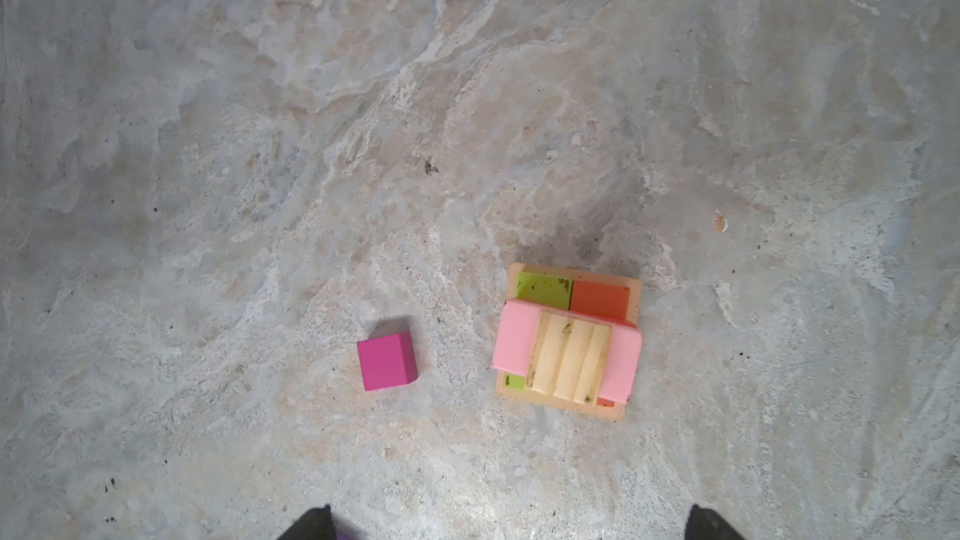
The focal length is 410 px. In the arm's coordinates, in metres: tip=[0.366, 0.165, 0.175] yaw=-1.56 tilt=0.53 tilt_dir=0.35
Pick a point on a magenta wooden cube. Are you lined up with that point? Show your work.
Magenta wooden cube: pixel (387, 354)
Where the gripper would land: (551, 400)
Error right in the image ≈ -0.101 m
Error up in the image ≈ 0.023 m
Image right, in the arm's axes = (cos(yaw), sin(yaw)) = (cos(-1.56), sin(-1.56)) = (0.011, -1.000)
Image up, in the arm's axes = (-sin(yaw), cos(yaw)) = (1.000, 0.011)
Move = error right · image right + error up · image up = -0.101 · (0.011, -1.000) + 0.023 · (1.000, 0.011) = (0.022, 0.101) m
Target = tip + move = (0.366, 0.165) + (0.022, 0.101) = (0.388, 0.266) m
Length of the move = √(0.022² + 0.101²) = 0.103 m
Lined up (within 0.02 m)? 0.103 ≥ 0.02, so no
